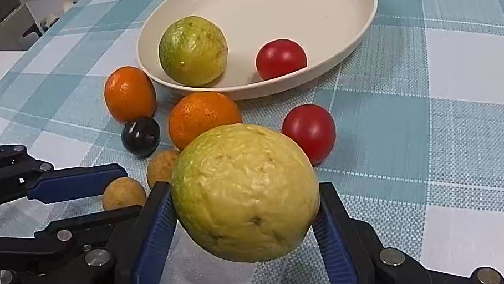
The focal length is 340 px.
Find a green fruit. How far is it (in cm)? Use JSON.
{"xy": [244, 184], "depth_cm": 9.4}
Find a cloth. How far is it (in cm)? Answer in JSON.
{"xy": [497, 136], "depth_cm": 15.4}
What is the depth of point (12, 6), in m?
1.41
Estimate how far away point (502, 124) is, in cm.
15.8
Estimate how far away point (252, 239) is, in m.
0.09
